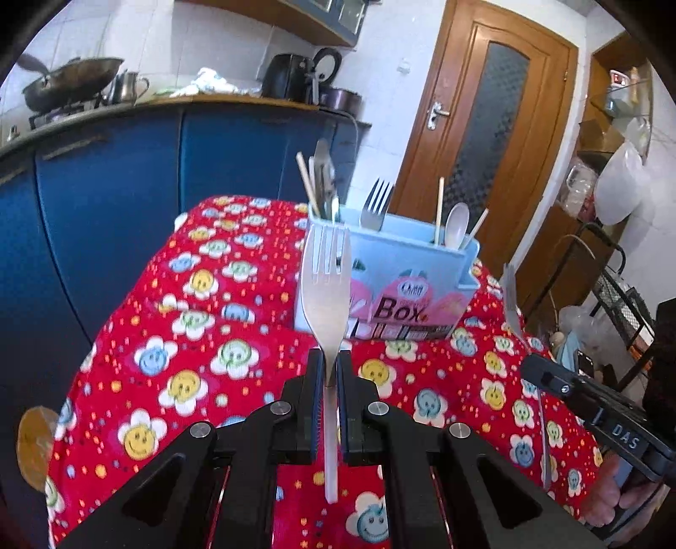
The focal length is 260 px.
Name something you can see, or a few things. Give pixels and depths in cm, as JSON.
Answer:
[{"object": "cream plastic fork", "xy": [328, 292], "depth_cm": 13.0}, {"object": "blue kitchen cabinets", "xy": [127, 190], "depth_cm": 42.7}, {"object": "pale blue plastic utensil box", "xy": [406, 270], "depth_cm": 21.9}]

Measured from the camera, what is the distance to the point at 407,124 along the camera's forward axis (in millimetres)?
1278

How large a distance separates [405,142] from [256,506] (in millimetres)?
1660

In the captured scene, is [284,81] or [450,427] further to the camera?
[284,81]

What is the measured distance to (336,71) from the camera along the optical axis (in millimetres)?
1224

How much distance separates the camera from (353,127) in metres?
1.245

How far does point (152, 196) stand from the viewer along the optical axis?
503mm

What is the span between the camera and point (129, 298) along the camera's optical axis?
0.704 ft

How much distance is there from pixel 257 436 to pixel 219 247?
303mm

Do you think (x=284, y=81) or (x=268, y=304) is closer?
(x=268, y=304)

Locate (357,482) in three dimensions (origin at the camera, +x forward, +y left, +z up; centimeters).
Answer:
(14.4, -1.7, -13.3)

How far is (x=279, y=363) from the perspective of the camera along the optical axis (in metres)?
0.212

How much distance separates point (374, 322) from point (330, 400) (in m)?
0.137

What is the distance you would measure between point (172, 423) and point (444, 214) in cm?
162.5

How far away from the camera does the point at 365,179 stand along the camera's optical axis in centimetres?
156.9

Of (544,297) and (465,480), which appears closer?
(465,480)

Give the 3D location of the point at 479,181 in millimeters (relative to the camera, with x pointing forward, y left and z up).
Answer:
(1248, -855, 627)

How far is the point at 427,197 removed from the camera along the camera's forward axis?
143.4 centimetres
